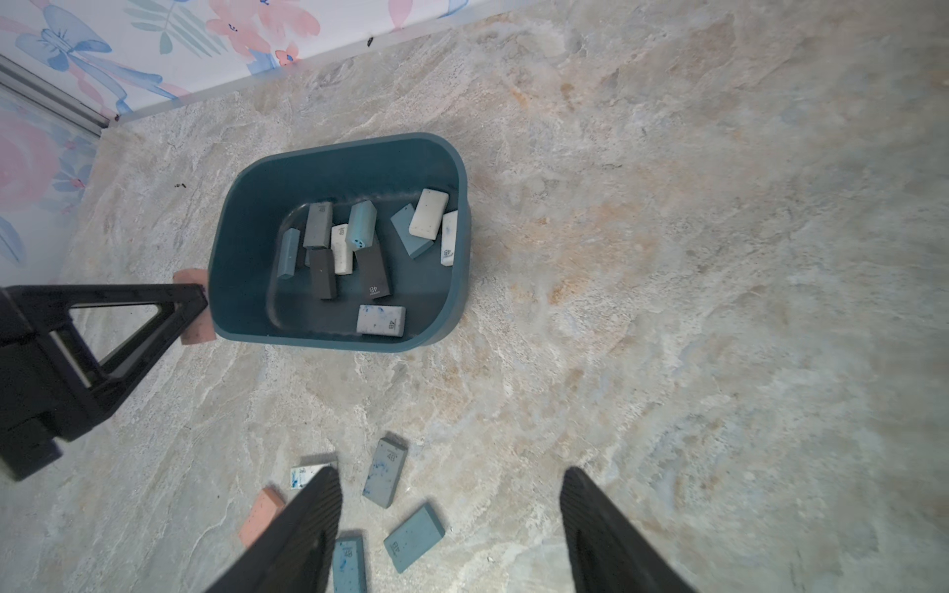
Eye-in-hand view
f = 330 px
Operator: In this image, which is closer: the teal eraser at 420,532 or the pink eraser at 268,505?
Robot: teal eraser
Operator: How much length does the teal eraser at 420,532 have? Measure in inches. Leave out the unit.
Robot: 1.9
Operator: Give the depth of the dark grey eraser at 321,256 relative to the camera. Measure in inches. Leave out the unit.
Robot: 12.5
